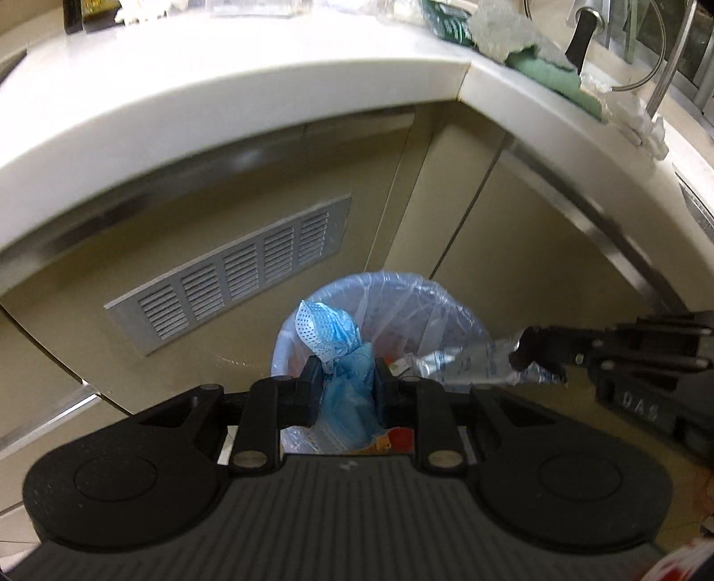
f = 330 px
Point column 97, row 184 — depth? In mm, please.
115
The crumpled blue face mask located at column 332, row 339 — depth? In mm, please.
155
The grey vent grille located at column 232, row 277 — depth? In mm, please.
273
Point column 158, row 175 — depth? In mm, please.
154
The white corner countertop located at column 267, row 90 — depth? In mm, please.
144
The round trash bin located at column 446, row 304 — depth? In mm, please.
378
